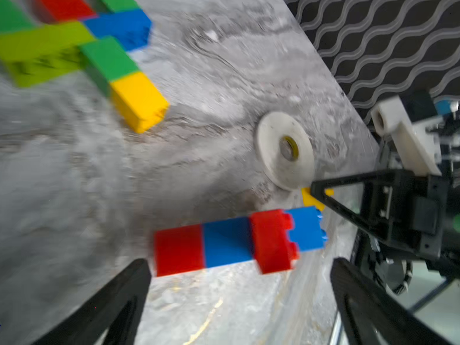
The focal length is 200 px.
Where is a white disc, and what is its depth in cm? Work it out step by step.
Position in the image: (290, 172)
Endpoints: (273, 112), (296, 189)
Apparent span = √((296 − 273)² + (189 − 112)²) = 80 px
Physical span ≈ 11.7 cm
Distance from the camera = focal length × physical span ÷ apparent span = 200 × 11.7 ÷ 80 = 29.2 cm
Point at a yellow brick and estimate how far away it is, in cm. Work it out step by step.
Position in the image: (139, 102)
Endpoints: (119, 113), (155, 87)
Apparent span = √((155 − 119)² + (113 − 87)²) = 44 px
Physical span ≈ 4.1 cm
Distance from the camera = focal length × physical span ÷ apparent span = 200 × 4.1 ÷ 44 = 18.6 cm
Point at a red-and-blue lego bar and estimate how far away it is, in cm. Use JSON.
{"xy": [268, 236], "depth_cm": 11.4}
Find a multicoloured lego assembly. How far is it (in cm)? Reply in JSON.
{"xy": [86, 41], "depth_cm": 17.0}
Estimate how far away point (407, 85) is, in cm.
46.6
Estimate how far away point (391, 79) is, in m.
0.478
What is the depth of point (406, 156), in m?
0.209
